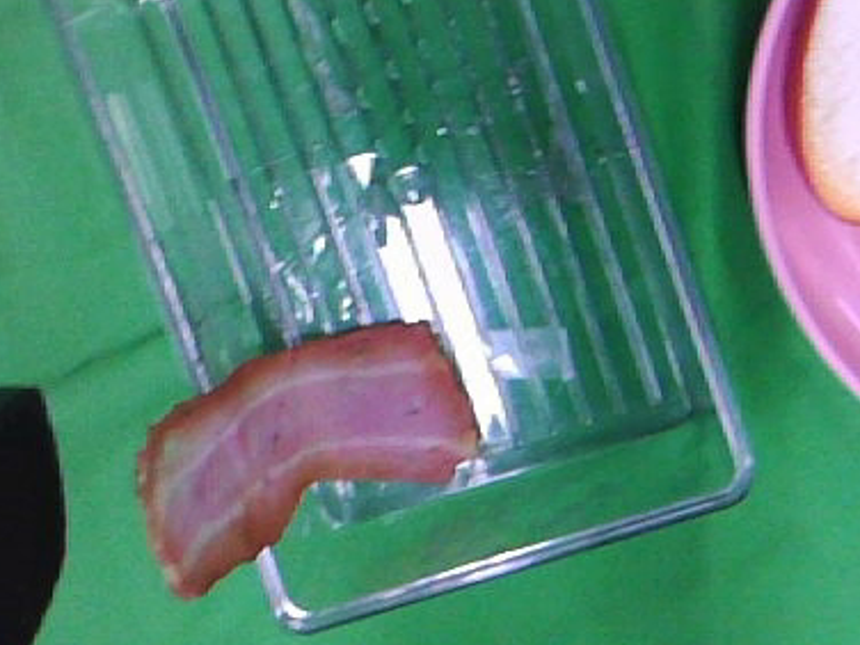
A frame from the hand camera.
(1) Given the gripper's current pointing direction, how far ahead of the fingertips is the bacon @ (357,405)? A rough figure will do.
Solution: 7 inches.
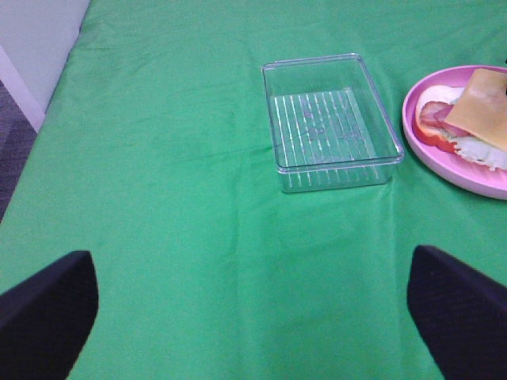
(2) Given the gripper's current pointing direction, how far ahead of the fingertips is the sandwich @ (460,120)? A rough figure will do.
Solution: 13 inches.
